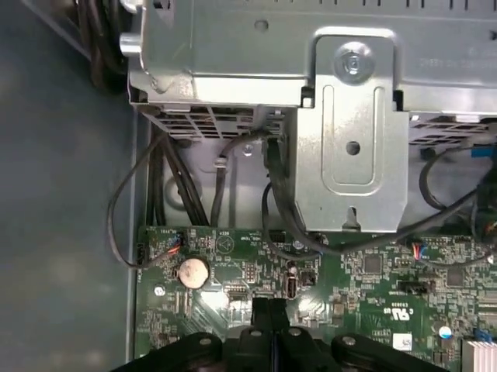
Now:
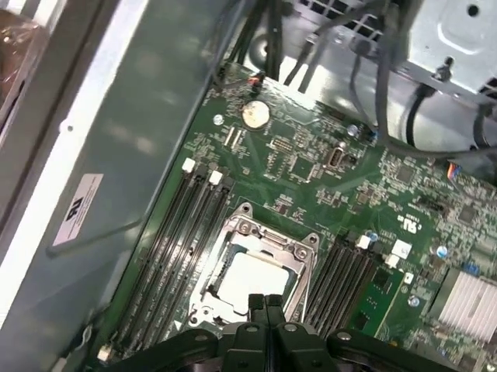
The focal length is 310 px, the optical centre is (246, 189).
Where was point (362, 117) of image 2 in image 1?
hidden
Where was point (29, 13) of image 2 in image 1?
out of view
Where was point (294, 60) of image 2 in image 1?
[213, 189]
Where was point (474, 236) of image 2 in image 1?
[473, 296]
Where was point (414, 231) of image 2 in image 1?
[407, 317]
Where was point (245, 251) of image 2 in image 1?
out of view
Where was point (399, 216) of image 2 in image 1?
[385, 309]
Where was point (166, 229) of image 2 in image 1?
out of view
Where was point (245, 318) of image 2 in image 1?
out of view
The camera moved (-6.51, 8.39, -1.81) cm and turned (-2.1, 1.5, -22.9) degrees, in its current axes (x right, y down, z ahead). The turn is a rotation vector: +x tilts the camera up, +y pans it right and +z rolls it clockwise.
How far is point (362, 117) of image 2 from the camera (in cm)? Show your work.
Match in image 1: hidden, so can't triangulate
Depth ≈ 24.5 cm
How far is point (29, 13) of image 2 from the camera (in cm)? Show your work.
Match in image 1: out of view, so can't triangulate
Depth ≈ 24.5 cm
